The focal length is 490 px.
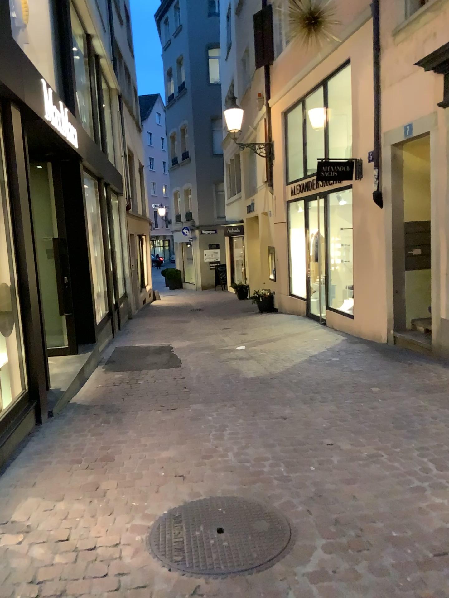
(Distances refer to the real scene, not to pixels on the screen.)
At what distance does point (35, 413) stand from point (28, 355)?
480 mm

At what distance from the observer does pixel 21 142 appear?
3.99 meters

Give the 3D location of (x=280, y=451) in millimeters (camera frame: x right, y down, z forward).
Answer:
(390, 1082, 3373)

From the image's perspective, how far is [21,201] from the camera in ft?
13.1

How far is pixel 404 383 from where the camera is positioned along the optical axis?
491cm

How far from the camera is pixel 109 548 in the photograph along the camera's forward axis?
2.28 m

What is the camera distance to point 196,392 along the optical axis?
4965 millimetres

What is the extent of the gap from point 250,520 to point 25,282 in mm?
2646

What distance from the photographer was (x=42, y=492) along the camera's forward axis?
285cm

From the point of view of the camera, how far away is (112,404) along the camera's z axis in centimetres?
456

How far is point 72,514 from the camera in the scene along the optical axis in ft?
8.55

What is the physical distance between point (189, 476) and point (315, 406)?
5.53ft

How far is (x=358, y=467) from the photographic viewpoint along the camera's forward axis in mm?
3061

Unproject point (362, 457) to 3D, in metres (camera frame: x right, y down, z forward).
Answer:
(0.90, 1.07, 3.20)

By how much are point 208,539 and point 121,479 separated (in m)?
0.87

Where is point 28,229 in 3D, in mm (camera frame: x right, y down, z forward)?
(-1621, -527, 4098)

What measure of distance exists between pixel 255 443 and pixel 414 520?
130 centimetres

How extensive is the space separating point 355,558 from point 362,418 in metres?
1.92
